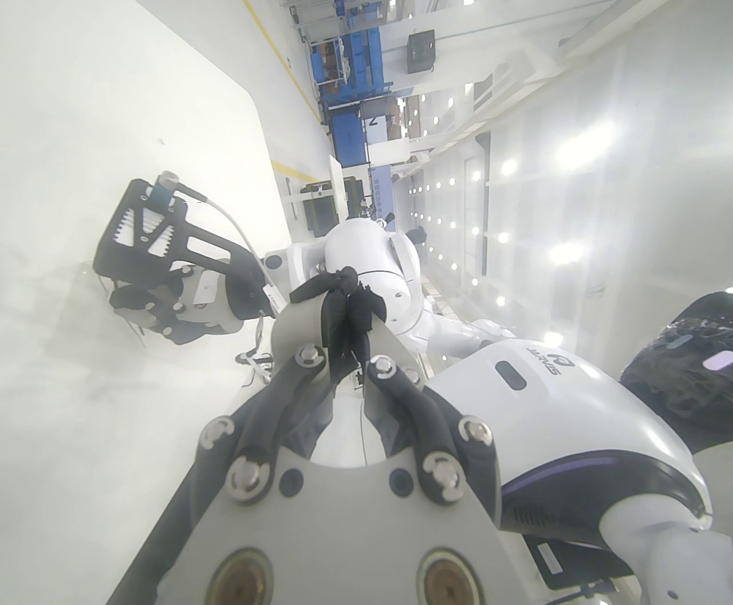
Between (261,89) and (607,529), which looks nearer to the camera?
(607,529)

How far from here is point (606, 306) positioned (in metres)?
3.713

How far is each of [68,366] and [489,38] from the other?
237.04 inches

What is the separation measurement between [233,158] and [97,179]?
0.339 meters

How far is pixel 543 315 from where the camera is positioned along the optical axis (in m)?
4.726

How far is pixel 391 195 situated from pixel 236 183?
598.9cm

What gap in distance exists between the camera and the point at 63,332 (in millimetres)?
231

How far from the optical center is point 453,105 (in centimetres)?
552.9

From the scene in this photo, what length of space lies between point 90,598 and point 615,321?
17.177 ft

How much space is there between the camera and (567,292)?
4.235 m

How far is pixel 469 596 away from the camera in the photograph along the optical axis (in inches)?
1.76

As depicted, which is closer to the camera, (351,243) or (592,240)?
(351,243)

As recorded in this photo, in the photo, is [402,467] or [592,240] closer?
[402,467]

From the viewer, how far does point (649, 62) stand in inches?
117.24

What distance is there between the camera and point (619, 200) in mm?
3409

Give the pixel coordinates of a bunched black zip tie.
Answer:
(346, 278)

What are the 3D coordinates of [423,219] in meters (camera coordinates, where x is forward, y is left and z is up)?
(6.612, -1.842, 2.095)

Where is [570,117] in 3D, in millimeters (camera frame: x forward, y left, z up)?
(3843, -3285, 2759)
